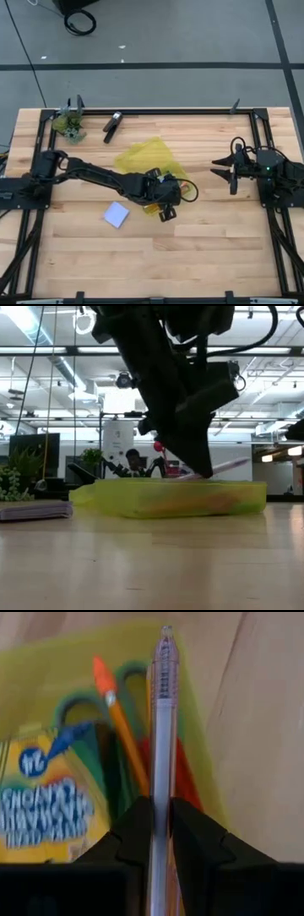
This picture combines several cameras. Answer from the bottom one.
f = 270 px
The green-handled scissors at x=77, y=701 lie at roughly 16.4 centimeters from the camera.
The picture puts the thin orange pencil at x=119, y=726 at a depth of 14.4 centimeters.
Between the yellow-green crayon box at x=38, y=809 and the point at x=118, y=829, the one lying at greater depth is the yellow-green crayon box at x=38, y=809.
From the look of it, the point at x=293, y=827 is 16.2 centimeters from the camera.
